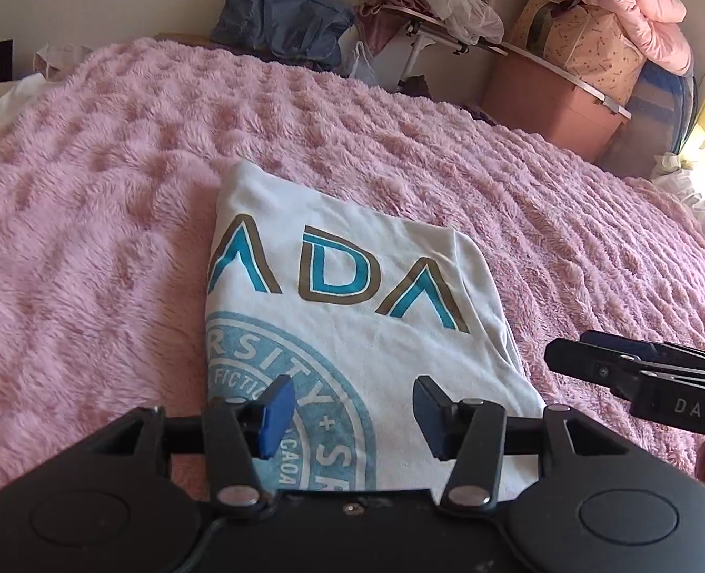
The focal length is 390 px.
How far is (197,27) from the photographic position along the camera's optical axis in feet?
4.22

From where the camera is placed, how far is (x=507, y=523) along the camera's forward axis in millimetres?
52

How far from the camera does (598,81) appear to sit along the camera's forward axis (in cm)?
112.1

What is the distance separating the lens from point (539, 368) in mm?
349

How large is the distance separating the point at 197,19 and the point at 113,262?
5.053 feet

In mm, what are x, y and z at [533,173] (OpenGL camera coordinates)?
(402, 254, -788)

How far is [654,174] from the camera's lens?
1.18 m

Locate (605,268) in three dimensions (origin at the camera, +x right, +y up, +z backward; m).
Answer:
(0.408, 0.029, -0.543)

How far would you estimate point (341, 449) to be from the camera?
0.21m

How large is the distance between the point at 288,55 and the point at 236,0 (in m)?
0.30

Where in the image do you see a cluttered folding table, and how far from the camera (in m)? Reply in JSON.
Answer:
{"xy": [450, 24], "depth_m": 1.158}

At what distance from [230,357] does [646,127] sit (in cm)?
179.7

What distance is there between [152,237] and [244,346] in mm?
145

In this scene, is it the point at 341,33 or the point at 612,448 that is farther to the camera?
the point at 341,33

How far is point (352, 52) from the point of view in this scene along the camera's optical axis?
1449mm

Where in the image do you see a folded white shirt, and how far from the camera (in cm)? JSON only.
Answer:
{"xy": [345, 314], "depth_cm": 28.9}

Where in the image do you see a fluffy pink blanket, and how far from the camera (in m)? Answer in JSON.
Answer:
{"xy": [81, 261], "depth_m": 0.259}

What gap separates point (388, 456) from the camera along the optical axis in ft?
0.72

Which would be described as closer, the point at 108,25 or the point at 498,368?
the point at 498,368
